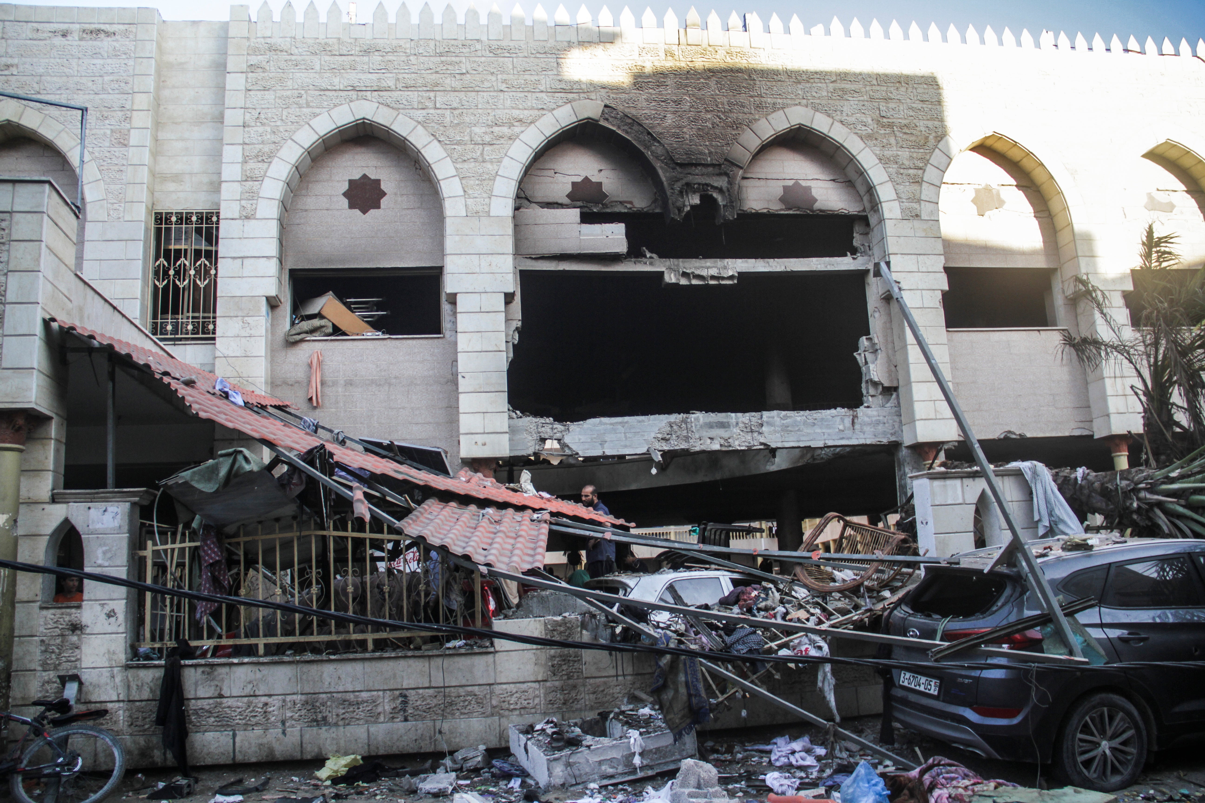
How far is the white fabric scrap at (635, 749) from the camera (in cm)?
614.8
